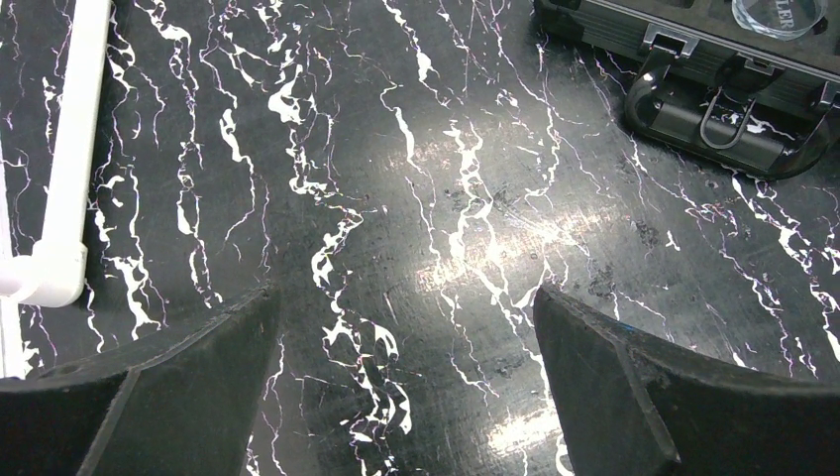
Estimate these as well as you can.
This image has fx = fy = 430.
### Is the separation between the white pipe at (42, 278) and the tool tip below 46 cm?
A: No B: Yes
B: Yes

### Relative to the gripper, how far over to the left or right is the case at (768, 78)?
A: left 24.7 cm B: right 24.7 cm
B: right 24.7 cm

### Tell me how far into the scene the case sits, measured from the camera.
A: 57.5 cm B: 14.7 cm C: 29.1 cm D: 113.9 cm
C: 29.1 cm

